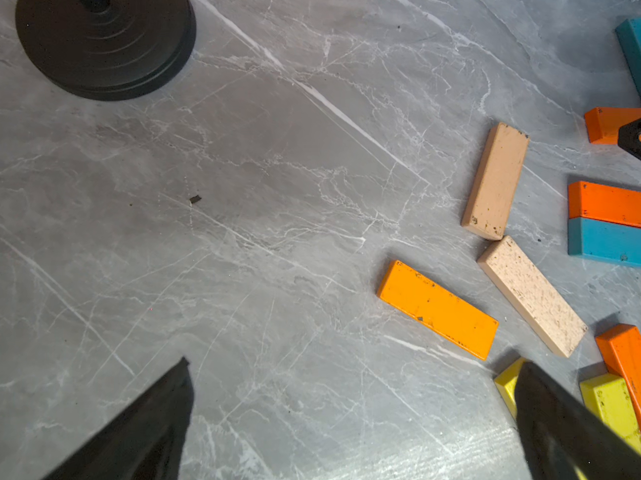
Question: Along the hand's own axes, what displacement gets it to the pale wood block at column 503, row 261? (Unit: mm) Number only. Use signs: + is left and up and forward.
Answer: -110, -66, 137

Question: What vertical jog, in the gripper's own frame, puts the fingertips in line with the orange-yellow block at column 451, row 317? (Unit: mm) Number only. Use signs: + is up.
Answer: -89

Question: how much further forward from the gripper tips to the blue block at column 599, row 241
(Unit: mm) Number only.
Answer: 158

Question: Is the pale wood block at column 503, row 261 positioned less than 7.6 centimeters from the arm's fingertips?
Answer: No.

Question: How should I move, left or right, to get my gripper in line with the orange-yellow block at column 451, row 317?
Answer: right

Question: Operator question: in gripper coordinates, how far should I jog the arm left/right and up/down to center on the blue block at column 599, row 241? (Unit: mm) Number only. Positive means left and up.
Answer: -194, -63

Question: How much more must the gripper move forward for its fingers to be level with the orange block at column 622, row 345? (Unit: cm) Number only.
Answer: 11.2

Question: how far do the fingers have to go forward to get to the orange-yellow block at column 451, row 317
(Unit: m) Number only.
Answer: 0.109

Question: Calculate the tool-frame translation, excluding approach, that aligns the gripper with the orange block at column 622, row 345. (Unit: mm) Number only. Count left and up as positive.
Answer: -200, -120

